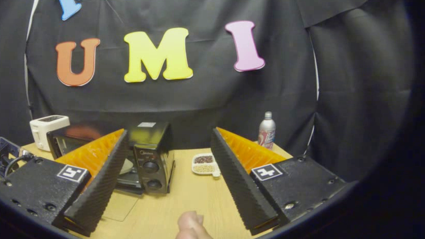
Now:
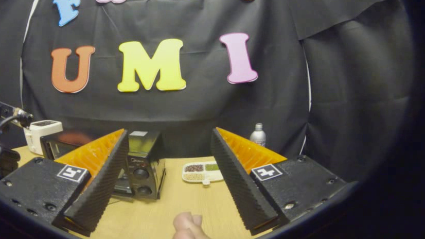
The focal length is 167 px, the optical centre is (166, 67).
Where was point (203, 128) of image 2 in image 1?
[212, 117]
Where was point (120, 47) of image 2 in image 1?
[125, 38]
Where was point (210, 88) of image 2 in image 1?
[217, 76]
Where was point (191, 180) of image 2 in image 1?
[201, 172]
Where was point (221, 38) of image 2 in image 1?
[226, 26]
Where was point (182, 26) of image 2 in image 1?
[187, 15]
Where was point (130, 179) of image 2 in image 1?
[139, 173]
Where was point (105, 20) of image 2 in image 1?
[108, 12]
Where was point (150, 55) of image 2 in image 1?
[156, 45]
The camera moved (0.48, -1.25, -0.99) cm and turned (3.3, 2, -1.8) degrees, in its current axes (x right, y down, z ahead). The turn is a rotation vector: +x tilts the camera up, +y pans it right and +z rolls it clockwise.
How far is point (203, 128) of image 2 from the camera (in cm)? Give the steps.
In image 1: (212, 117)
Lens distortion: too large to triangulate
Depth by eye ≈ 76.5 cm
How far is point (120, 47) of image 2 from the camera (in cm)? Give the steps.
In image 1: (125, 38)
Lens distortion: too large to triangulate
Depth by eye ≈ 89.7 cm
